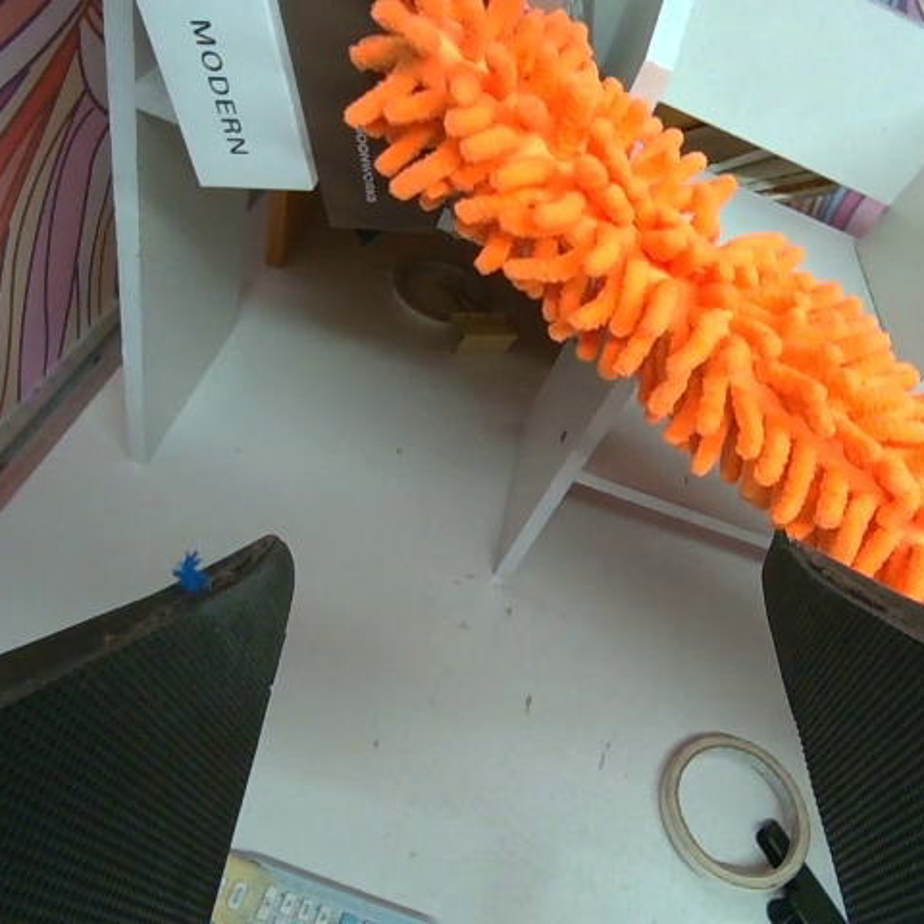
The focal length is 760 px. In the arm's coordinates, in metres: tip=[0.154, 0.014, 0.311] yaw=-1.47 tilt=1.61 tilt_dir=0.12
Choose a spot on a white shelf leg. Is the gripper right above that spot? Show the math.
White shelf leg: pixel (576, 409)
Going straight down, the gripper lands at: (314, 890)
Offset right in the picture ≈ 0.089 m
Offset up in the picture ≈ 0.231 m
Picture right, in the arm's axes = (cos(yaw), sin(yaw)) = (cos(-1.47), sin(-1.47)) = (0.101, -0.995)
Picture up, in the arm's axes = (-sin(yaw), cos(yaw)) = (0.995, 0.101)
Move = offset right × picture right + offset up × picture up = 0.089 × (0.101, -0.995) + 0.231 × (0.995, 0.101) = (0.239, -0.065) m
New position = tip + move = (0.154, 0.014) + (0.239, -0.065) = (0.393, -0.051) m
Distance to move = √(0.239² + (-0.065)²) = 0.248 m
Lined up (within 0.02 m)? 0.248 ≥ 0.02, so no
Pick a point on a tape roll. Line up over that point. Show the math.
Tape roll: pixel (769, 769)
Going straight down, the gripper lands at: (314, 890)
Offset right in the picture ≈ 0.276 m
Offset up in the picture ≈ 0.095 m
Picture right, in the arm's axes = (cos(yaw), sin(yaw)) = (cos(-1.47), sin(-1.47)) = (0.101, -0.995)
Picture up, in the arm's axes = (-sin(yaw), cos(yaw)) = (0.995, 0.101)
Move = offset right × picture right + offset up × picture up = 0.276 × (0.101, -0.995) + 0.095 × (0.995, 0.101) = (0.122, -0.265) m
New position = tip + move = (0.154, 0.014) + (0.122, -0.265) = (0.276, -0.251) m
Distance to move = √(0.122² + (-0.265)²) = 0.292 m
Lined up already (within 0.02 m)? 0.292 ≥ 0.02, so no
